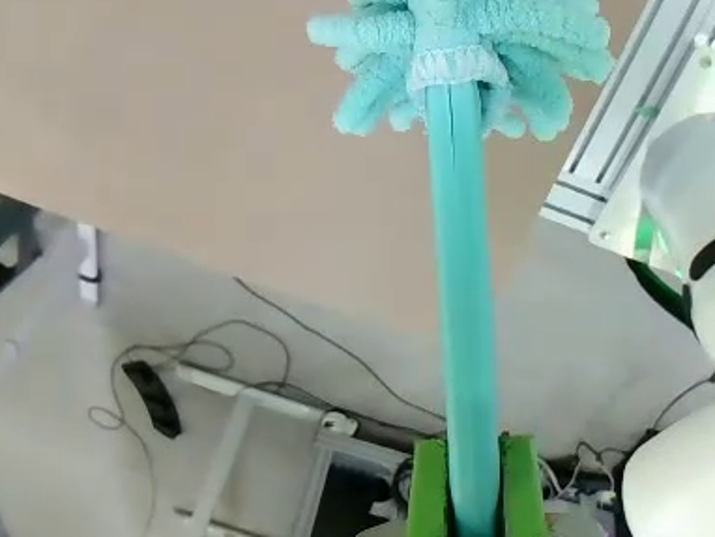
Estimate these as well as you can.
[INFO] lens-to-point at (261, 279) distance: 62 cm.
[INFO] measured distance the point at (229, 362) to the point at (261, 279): 149 cm.
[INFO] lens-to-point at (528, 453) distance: 13 cm.
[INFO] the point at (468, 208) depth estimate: 12 cm.
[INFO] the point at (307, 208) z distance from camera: 56 cm.
